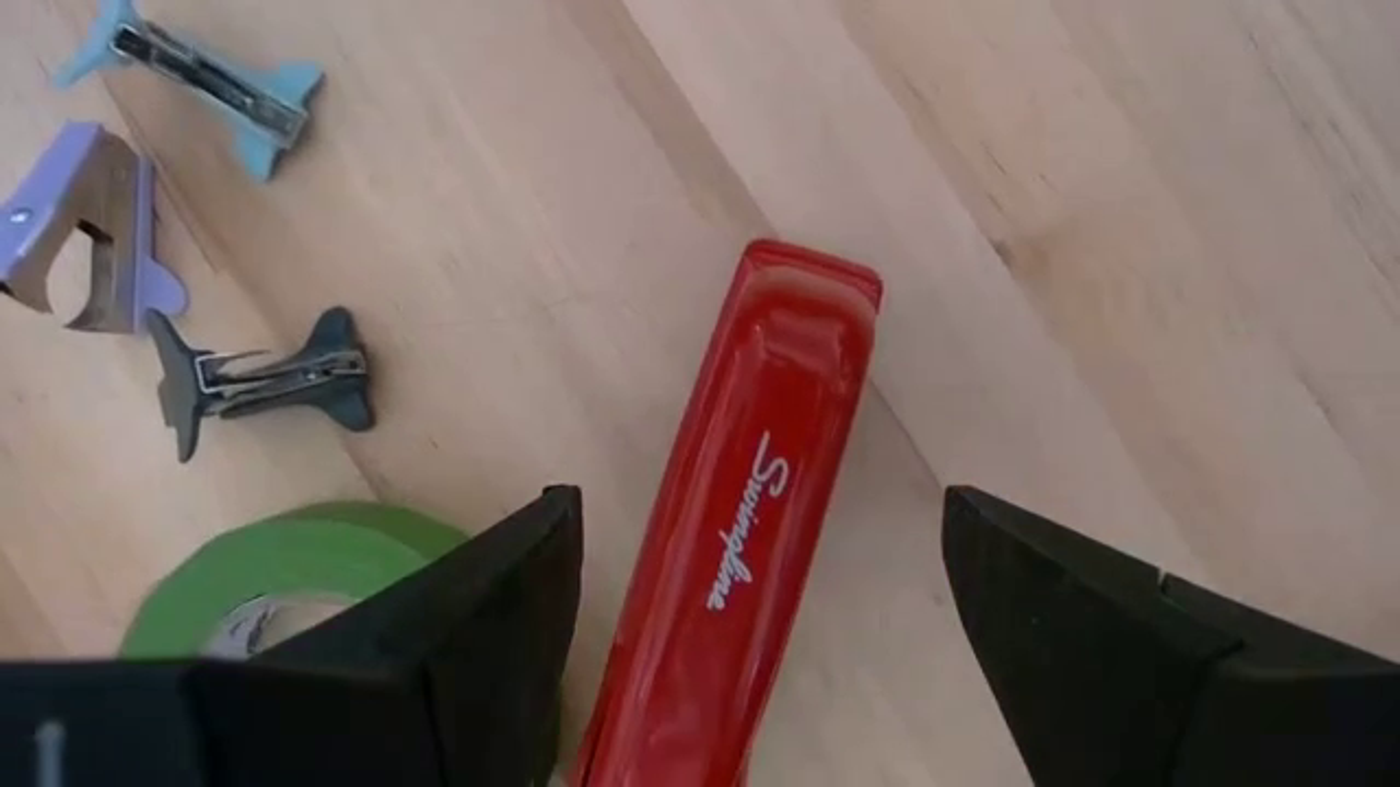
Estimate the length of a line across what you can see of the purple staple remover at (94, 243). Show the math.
Real span ~ 5.7 cm
Edge pixels: (94, 123), (94, 331)
Span in the image = 331 - 123 = 208 px
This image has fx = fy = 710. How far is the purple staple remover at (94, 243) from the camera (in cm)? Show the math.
Distance = focal length * real span / span in the image = 710 * 5.7 / 208 = 19.5 cm
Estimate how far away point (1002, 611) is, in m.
0.088
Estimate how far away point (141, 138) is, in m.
0.210
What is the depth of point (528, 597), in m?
0.081
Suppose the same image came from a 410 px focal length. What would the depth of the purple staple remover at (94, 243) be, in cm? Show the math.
Distance = focal length * real span / span in the image = 410 * 5.7 / 208 = 11.2 cm
